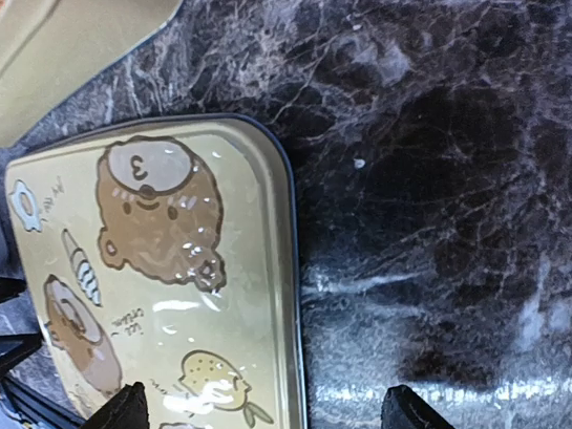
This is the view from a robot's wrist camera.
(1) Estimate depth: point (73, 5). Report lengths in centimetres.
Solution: 7.3 cm
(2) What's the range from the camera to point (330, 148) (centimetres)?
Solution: 9.5 cm
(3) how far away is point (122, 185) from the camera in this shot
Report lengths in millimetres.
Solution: 117 mm
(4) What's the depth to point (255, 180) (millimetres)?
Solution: 93 mm
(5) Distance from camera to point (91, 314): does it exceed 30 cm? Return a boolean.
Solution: false
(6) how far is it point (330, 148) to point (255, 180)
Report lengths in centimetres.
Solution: 2.2 cm
